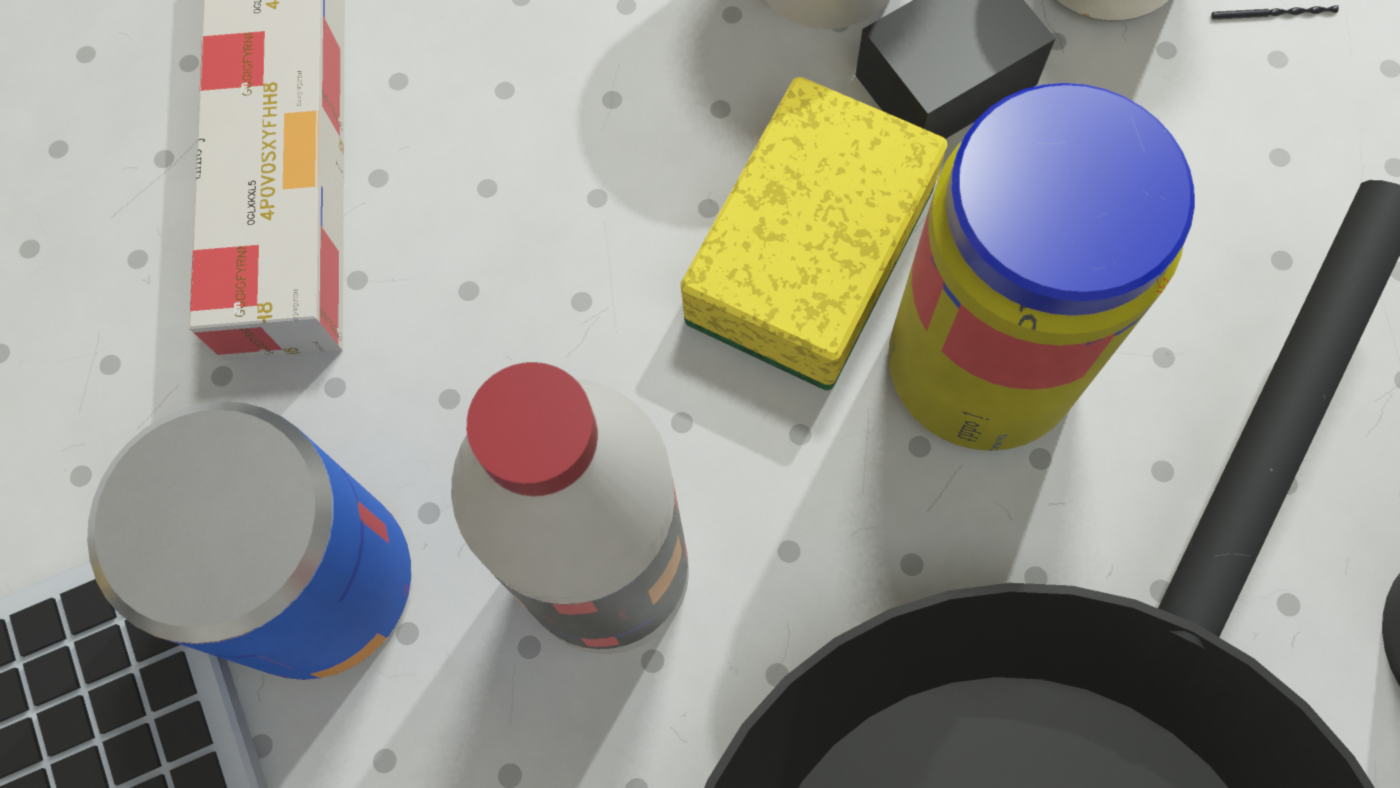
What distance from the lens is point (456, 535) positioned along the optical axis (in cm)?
50.7

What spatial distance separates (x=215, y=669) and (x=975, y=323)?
0.964 feet

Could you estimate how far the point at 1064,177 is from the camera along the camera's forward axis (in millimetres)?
379

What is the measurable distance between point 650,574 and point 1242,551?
202 mm

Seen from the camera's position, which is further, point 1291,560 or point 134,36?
point 134,36

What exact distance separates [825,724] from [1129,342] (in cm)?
19.2

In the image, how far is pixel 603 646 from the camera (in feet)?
1.55

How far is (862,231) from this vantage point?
19.64 inches

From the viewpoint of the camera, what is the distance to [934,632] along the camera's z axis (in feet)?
1.51

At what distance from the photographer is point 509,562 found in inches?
14.10

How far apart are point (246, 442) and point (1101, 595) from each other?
28.0 cm

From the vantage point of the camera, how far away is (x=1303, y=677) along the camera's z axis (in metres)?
0.48

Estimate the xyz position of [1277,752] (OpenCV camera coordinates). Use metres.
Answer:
(0.193, 0.120, 0.448)

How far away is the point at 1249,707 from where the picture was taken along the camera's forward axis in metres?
0.45

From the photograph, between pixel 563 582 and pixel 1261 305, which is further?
pixel 1261 305

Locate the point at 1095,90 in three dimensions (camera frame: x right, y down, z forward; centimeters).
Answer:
(11.4, -8.8, 38.7)

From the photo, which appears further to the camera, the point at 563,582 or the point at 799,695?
the point at 799,695

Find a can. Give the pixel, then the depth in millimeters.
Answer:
(247, 544), 396 millimeters
